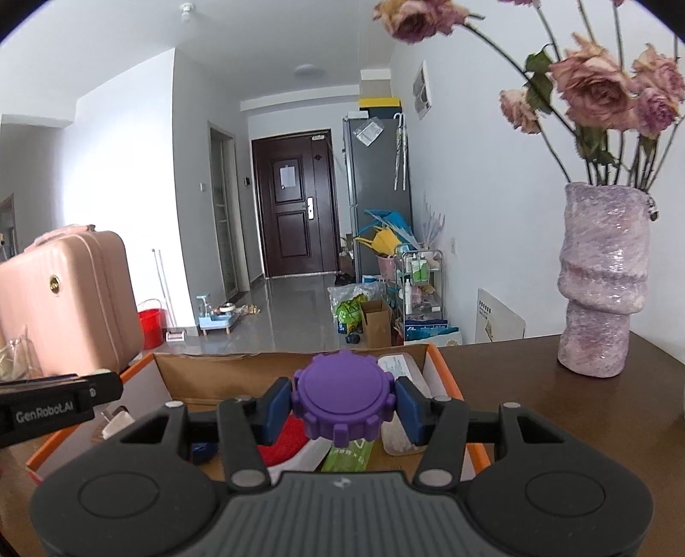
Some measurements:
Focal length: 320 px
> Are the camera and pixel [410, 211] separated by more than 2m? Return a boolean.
true
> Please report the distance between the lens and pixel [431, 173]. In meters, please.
1.891m or so.
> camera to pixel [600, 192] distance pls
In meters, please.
Roughly 0.248m.
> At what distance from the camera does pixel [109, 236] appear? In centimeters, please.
39.1cm, roughly.
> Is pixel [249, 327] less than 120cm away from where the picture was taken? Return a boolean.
false
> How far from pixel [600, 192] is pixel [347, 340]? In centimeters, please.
It comes to 216.2cm.
